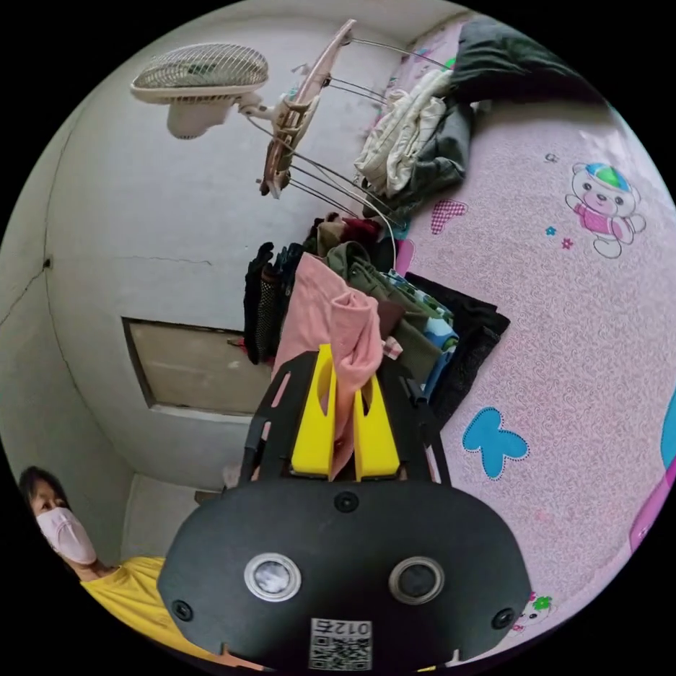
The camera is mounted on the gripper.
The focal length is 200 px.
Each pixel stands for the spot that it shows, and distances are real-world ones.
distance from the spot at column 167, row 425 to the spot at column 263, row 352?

67.1 inches

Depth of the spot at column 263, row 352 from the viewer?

36.0 inches

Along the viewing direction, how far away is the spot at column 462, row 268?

13.1 inches

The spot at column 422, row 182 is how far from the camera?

15.0 inches

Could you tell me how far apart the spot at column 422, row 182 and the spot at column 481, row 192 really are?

6.1 inches

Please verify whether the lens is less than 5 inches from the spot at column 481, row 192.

no

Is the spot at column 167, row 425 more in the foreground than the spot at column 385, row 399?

no

